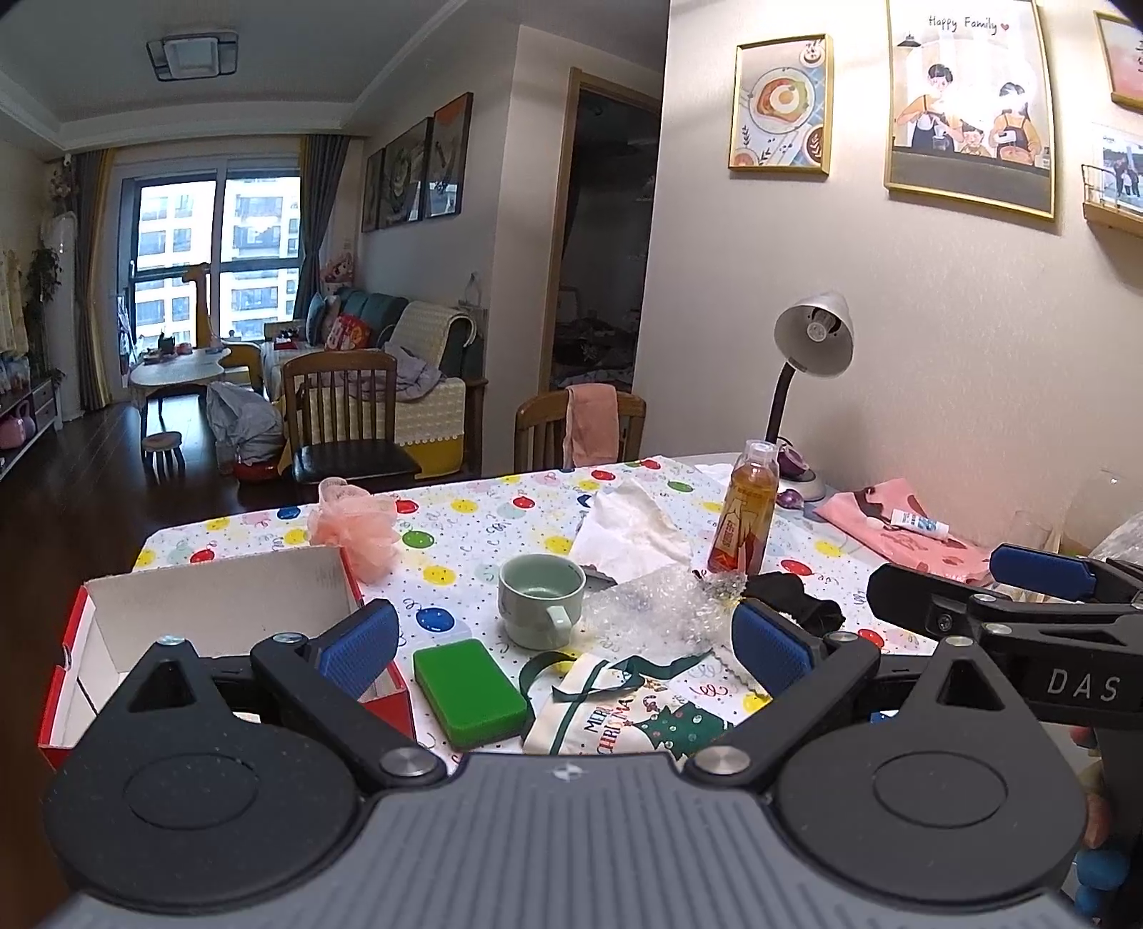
Could you tell me the width of the green mug at (545, 575)? Use a full sentence.
=> The estimated width of the green mug at (545, 575) is 8.0 centimetres.
Which is closest to the camera between the red box at (223, 604) and the green mug at (545, 575)? Use a full sentence.
=> Comparing the red box at (223, 604) with the green mug at (545, 575), the nearer to the camera is the red box.
Straight-line distance, the green mug at (545, 575) to the green sponge at (478, 707)? Use a full sentence.
=> The direct distance between the green mug at (545, 575) and the green sponge at (478, 707) works out to 18.2 centimetres.
How far off is the bottle at (748, 511) from whoever took this picture? Use a full sentence.
=> From the viewpoint of this photo, the bottle at (748, 511) is 62.7 centimetres away.
Depth reading at the green sponge at (478, 707)? Use a full sentence.
=> The depth of the green sponge at (478, 707) is 40.0 centimetres.
